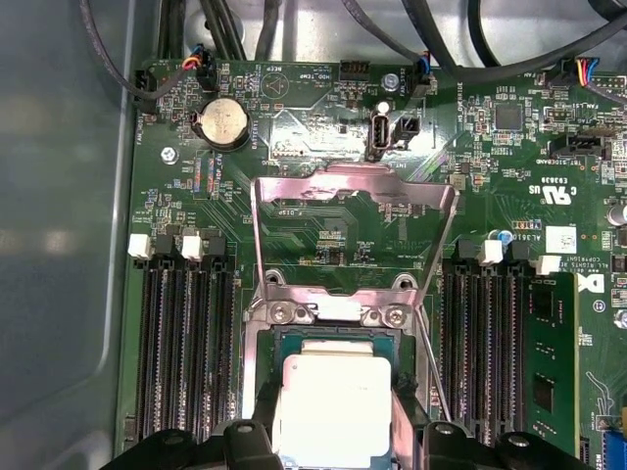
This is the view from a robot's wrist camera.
I'm wondering how far the green circuit board at (510, 165) is from the single socket at (293, 337).
[a] 5.6 centimetres [b] 11.9 centimetres
b
If you measured straight from pixel (544, 146) to pixel (358, 182) with a ruler, what would you get?
[a] 10.6 centimetres [b] 34.7 centimetres [c] 23.4 centimetres [d] 15.7 centimetres
a
Tell me the distance between pixel (201, 51) and pixel (273, 342).
[a] 103.0 centimetres [b] 50.5 centimetres [c] 12.1 centimetres [d] 24.7 centimetres
c
What's the depth of pixel (544, 146) in this frame?
[a] 16.8 centimetres [b] 24.0 centimetres [c] 34.3 centimetres
a
From this vantage point, how far off is the green circuit board at (510, 165)?
[a] 11.8 centimetres [b] 16.8 centimetres [c] 23.9 centimetres [d] 8.3 centimetres
b
